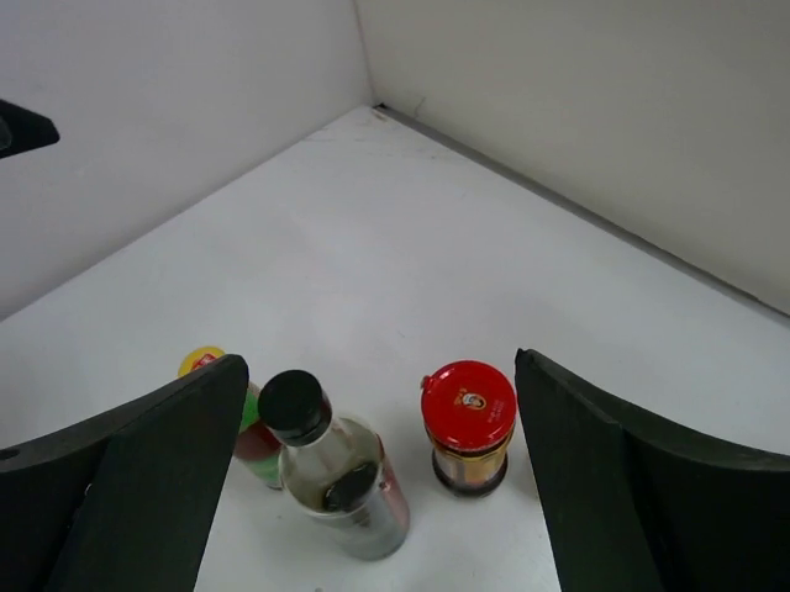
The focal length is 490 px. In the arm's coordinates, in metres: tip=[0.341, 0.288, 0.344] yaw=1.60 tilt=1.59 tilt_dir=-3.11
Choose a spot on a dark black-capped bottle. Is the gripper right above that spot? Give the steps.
Dark black-capped bottle: at (336, 471)
Where the gripper would land: (433, 583)
Offset right in the image ≈ -0.042 m
Offset up in the image ≈ 0.021 m
Image right, in the arm's axes = (cos(yaw), sin(yaw)) = (cos(1.60), sin(1.60)) = (-0.029, 1.000)
Image up, in the arm's axes = (-sin(yaw), cos(yaw)) = (-1.000, -0.029)
Move = offset right × image right + offset up × image up = -0.042 × (-0.029, 1.000) + 0.021 × (-1.000, -0.029) = (-0.020, -0.043) m
Target = tip + move = (0.341, 0.288) + (-0.020, -0.043) = (0.321, 0.245) m
Length of the move = √((-0.020)² + (-0.043)²) = 0.047 m
Lined up (within 0.02 m)? 0.047 ≥ 0.02, so no
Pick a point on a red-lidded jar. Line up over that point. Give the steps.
Red-lidded jar: at (470, 406)
Where the gripper would land: (433, 583)
Offset right in the image ≈ 0.036 m
Offset up in the image ≈ 0.080 m
Image right, in the arm's axes = (cos(yaw), sin(yaw)) = (cos(1.60), sin(1.60)) = (-0.029, 1.000)
Image up, in the arm's axes = (-sin(yaw), cos(yaw)) = (-1.000, -0.029)
Move = offset right × image right + offset up × image up = 0.036 × (-0.029, 1.000) + 0.080 × (-1.000, -0.029) = (-0.081, 0.034) m
Target = tip + move = (0.341, 0.288) + (-0.081, 0.034) = (0.260, 0.322) m
Length of the move = √((-0.081)² + 0.034²) = 0.088 m
Lined up to begin with (within 0.02 m)? 0.088 ≥ 0.02, so no
